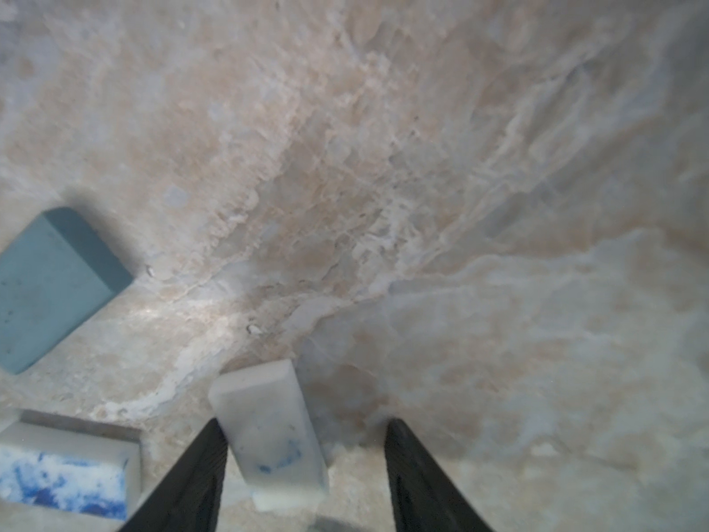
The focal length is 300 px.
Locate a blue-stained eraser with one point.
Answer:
(60, 479)

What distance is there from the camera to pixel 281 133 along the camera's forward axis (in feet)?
0.23

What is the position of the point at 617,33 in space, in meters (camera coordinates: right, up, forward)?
(0.055, 0.046, 0.074)

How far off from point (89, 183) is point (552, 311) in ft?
0.42

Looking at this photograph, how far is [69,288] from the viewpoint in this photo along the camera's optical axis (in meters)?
0.07

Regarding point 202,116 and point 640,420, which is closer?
point 202,116

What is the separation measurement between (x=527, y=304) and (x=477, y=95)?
0.173 ft

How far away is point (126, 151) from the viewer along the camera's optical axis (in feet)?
0.22

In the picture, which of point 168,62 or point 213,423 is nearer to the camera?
point 168,62

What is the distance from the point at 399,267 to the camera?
0.275 ft

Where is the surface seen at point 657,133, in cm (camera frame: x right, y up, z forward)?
(6.8, 2.8, 8.1)

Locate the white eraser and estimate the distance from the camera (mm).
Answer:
(270, 438), 83 mm

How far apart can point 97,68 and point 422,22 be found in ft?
0.25

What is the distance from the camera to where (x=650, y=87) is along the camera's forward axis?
0.08 metres

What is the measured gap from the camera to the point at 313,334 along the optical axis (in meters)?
0.09

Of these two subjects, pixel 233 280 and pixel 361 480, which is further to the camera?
pixel 361 480

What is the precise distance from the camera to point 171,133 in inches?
2.67

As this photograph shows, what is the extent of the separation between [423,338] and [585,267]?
45 millimetres

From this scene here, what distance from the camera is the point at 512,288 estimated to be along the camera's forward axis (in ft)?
0.29
